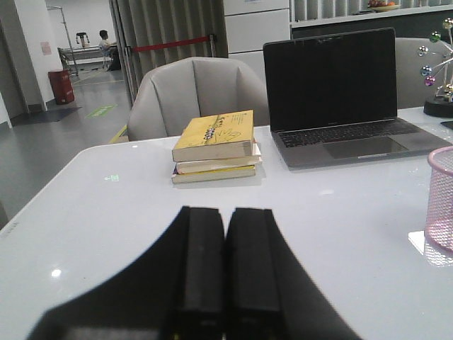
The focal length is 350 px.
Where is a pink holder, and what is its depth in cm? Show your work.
Pixel: (439, 217)
Endpoints: (438, 149), (438, 245)
Size in pixels = 245 - 149 = 96 px
Physical size ≈ 10.9 cm
Depth = focal length × physical size / size in pixels = 350 × 10.9 / 96 = 39.7 cm
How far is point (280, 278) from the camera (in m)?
0.08
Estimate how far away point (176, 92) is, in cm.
115.1
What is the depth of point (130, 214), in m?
0.55
